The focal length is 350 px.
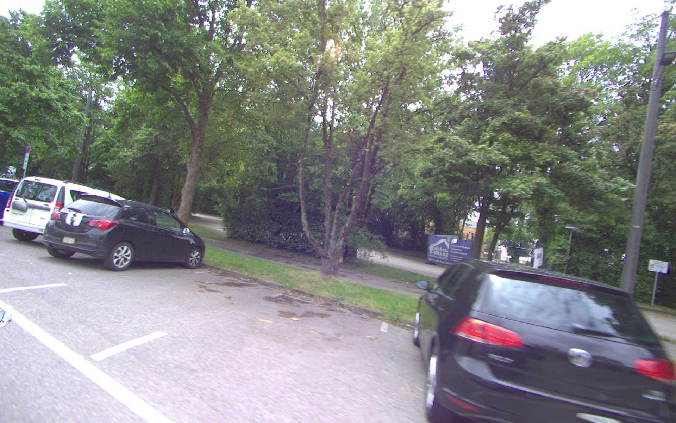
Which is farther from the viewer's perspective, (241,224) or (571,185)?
(241,224)

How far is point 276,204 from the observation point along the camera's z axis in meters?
18.9

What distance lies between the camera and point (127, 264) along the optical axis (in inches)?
293

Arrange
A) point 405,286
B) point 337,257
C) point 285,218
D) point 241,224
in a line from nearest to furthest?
point 337,257 → point 405,286 → point 285,218 → point 241,224

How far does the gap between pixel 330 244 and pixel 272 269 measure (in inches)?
76.8

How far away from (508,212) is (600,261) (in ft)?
31.6

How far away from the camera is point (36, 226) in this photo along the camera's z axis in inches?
328

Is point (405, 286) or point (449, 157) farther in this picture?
point (405, 286)

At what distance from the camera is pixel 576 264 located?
18.2 m

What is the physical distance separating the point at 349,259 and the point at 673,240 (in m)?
15.3

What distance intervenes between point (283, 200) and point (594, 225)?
618 inches

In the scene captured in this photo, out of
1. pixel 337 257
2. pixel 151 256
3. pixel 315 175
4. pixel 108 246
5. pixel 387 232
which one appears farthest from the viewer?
pixel 387 232

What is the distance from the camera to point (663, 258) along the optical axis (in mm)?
17266

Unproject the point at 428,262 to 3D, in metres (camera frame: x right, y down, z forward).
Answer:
(6.11, 2.74, 23.85)

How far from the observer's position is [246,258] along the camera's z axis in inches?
479

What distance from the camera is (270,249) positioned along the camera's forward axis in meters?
17.7

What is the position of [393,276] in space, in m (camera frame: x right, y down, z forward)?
(2.18, 2.15, 14.04)

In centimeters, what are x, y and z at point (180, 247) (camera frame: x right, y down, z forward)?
(-414, 66, 901)

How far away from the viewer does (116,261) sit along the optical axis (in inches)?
282

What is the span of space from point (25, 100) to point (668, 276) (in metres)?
38.1

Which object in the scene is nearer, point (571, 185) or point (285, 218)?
point (571, 185)

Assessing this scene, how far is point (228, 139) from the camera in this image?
21.3 m

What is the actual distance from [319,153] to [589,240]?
1458 centimetres
